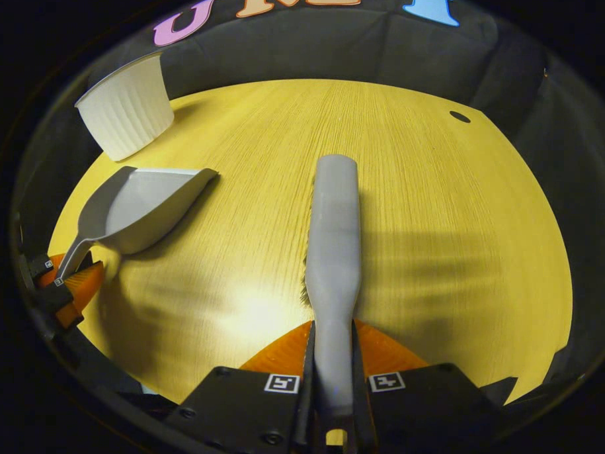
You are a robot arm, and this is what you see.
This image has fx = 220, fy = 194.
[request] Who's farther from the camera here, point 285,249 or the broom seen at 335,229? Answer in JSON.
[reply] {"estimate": "point 285,249"}
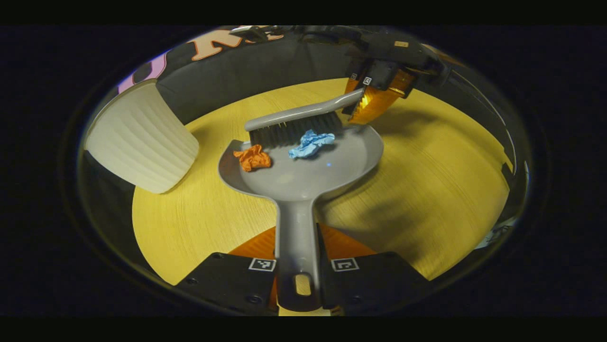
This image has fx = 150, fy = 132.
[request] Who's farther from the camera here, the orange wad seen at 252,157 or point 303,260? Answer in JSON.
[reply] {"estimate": "orange wad seen at 252,157"}
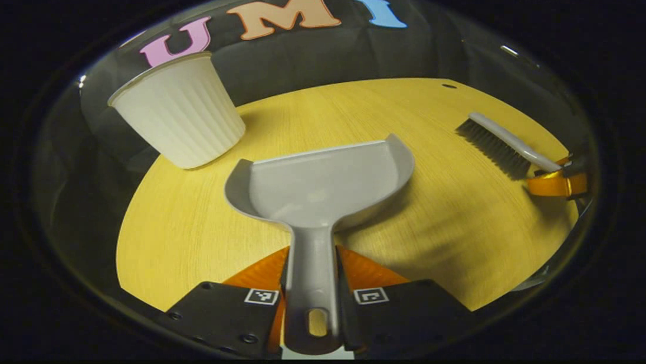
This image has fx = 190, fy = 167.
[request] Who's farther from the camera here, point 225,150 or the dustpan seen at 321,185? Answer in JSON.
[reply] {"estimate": "point 225,150"}
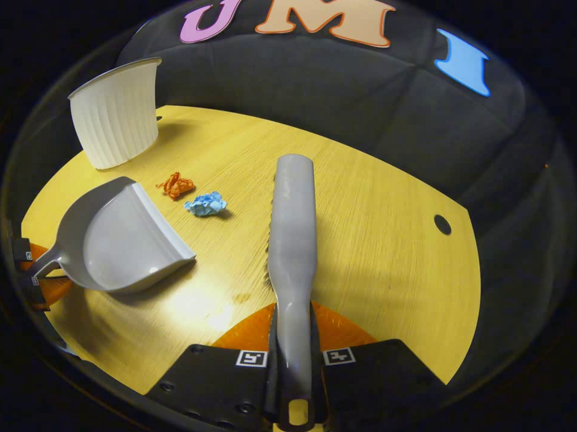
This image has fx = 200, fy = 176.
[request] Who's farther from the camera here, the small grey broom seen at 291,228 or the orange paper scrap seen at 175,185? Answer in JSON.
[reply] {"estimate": "orange paper scrap"}
